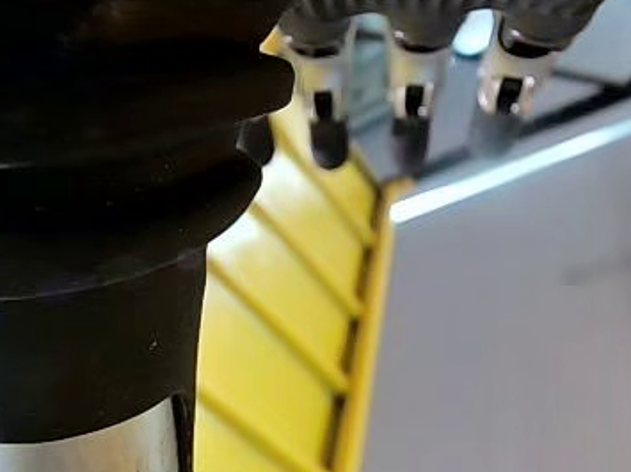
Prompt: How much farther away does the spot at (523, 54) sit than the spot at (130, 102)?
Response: 3.1 inches.

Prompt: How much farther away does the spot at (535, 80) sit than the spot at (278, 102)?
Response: 3.0 inches.

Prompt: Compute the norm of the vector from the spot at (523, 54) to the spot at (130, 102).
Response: 4.4 inches.

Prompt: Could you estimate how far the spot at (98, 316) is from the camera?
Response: 2.6 inches.

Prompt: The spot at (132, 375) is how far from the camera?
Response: 2.9 inches.

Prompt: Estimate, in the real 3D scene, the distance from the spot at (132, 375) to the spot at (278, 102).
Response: 1.6 inches.

